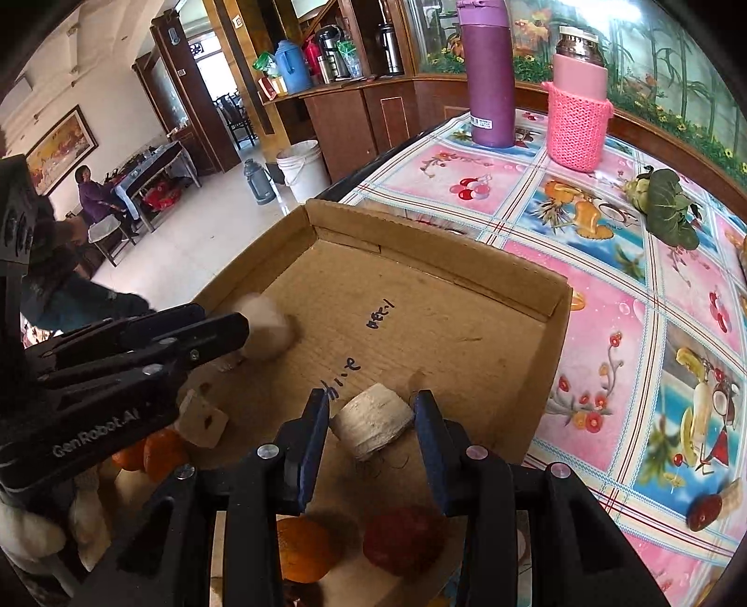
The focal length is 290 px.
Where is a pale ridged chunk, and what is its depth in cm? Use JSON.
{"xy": [373, 427], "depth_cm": 11.7}
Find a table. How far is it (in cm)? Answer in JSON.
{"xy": [606, 261], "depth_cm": 16.6}
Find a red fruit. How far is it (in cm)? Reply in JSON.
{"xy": [404, 539], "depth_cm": 8.6}
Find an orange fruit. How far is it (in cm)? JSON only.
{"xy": [304, 548], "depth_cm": 8.6}
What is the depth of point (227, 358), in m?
0.17
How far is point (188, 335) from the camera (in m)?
0.11
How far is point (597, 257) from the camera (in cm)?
17.0
